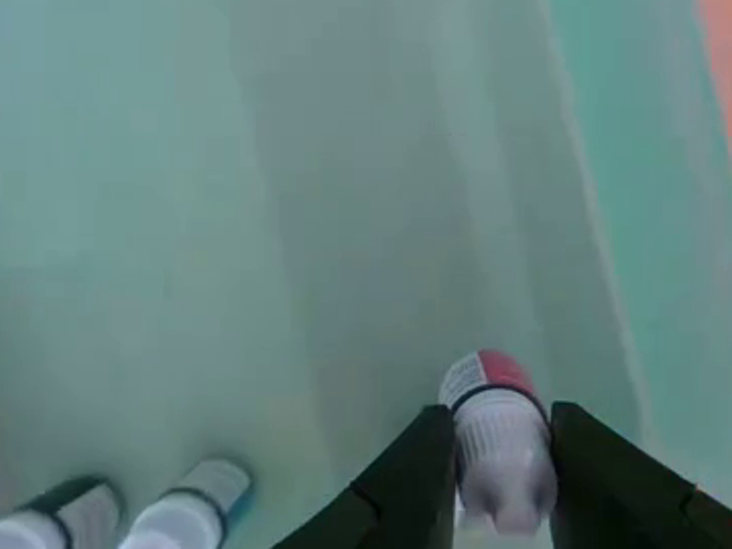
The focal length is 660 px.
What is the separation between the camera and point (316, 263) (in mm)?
169

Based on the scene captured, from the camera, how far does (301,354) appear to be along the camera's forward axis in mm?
170

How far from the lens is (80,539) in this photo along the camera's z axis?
0.524 feet

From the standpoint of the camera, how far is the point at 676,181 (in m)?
0.16

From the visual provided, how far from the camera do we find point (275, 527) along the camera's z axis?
0.562 feet

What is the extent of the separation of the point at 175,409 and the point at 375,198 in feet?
0.24

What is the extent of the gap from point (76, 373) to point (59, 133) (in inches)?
2.40

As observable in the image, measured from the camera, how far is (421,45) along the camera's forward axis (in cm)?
16.4

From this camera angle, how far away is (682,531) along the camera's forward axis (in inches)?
2.35

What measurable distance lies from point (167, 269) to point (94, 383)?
3.6cm

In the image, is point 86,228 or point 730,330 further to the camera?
point 86,228

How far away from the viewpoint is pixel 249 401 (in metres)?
0.17

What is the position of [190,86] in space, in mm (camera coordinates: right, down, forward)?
(-43, -47, 172)

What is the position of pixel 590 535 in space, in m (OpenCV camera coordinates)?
(0.027, 0.031, 0.075)

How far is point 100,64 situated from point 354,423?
110 millimetres

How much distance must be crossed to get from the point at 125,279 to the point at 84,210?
0.066ft

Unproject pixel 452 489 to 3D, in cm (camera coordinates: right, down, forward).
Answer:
(1.0, 2.6, 7.7)

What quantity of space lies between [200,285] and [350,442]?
0.06m

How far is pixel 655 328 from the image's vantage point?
0.16 m

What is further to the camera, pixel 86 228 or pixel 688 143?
pixel 86 228

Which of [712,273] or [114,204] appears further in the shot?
[114,204]
